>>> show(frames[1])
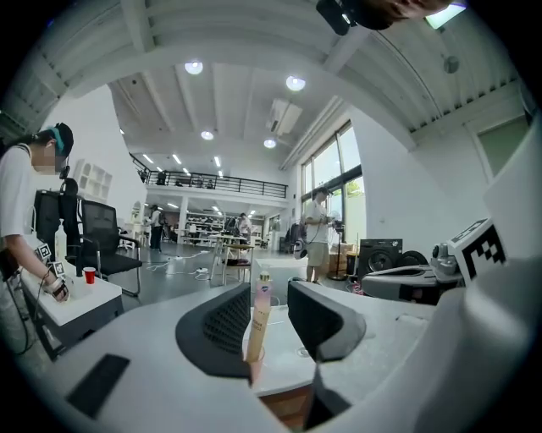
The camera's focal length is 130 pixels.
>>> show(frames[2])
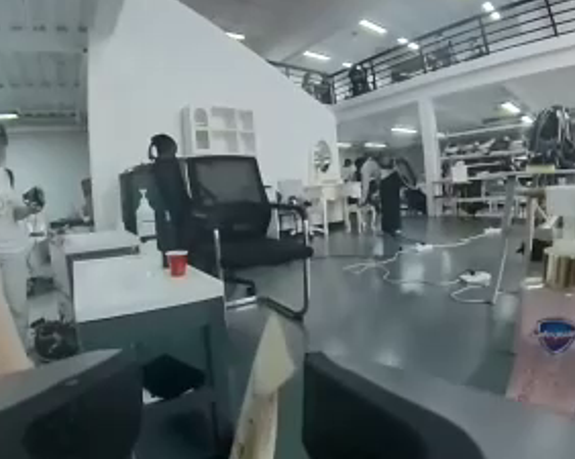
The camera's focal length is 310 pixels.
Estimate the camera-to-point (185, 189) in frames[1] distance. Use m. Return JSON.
{"result_m": 5.04}
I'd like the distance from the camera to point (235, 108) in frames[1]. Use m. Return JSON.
{"result_m": 4.15}
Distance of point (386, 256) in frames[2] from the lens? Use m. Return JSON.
{"result_m": 3.11}
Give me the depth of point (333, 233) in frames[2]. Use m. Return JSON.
{"result_m": 4.71}
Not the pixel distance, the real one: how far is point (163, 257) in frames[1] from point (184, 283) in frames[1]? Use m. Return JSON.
{"result_m": 1.72}
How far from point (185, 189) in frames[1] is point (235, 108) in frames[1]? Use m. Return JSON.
{"result_m": 4.02}
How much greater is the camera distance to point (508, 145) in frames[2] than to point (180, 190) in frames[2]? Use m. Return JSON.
{"result_m": 2.96}
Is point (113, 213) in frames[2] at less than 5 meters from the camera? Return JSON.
{"result": true}
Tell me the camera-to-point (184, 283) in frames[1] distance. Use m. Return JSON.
{"result_m": 1.56}
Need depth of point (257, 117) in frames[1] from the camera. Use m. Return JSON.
{"result_m": 4.43}
